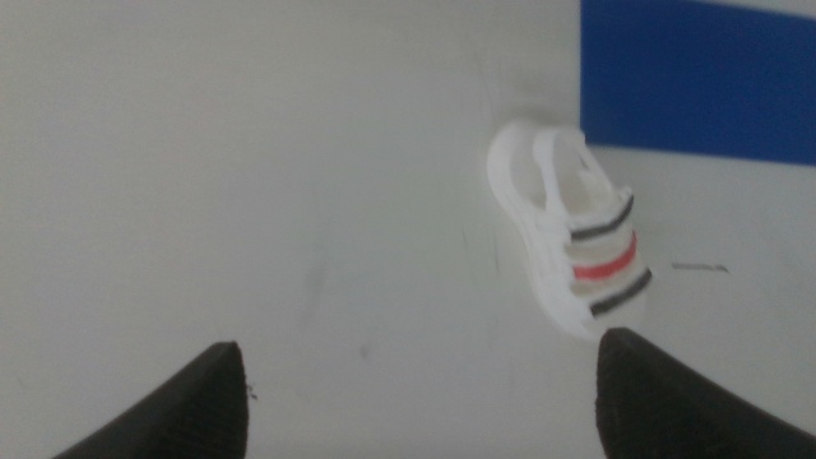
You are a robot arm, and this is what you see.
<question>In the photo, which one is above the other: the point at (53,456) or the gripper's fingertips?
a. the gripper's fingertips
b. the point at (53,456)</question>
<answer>a.</answer>
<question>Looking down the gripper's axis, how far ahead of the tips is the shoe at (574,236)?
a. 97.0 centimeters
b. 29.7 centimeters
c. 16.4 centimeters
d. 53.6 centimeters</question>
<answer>c.</answer>
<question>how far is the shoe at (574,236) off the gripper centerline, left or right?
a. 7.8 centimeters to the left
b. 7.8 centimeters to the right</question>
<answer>b.</answer>
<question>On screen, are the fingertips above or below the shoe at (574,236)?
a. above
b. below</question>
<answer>b.</answer>
